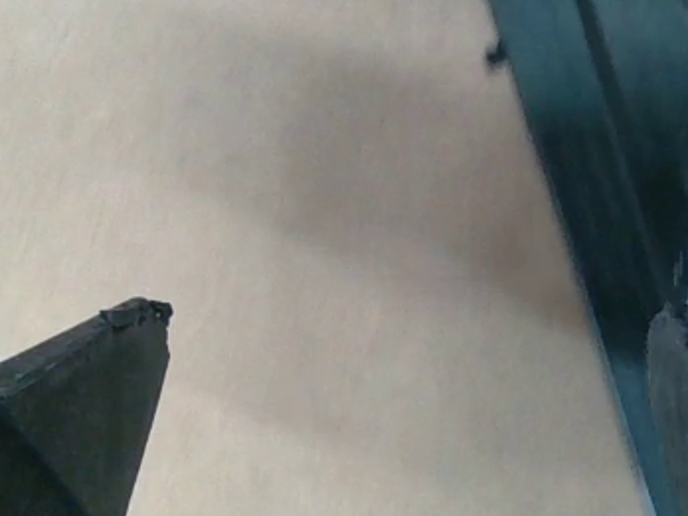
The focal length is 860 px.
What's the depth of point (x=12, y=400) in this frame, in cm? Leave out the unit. 10.2
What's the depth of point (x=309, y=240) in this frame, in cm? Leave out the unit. 20.3
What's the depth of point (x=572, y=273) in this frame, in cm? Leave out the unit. 17.9
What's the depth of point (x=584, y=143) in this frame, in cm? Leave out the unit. 16.9
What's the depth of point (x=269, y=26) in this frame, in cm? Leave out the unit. 18.9
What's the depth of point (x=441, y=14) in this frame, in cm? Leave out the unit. 17.1
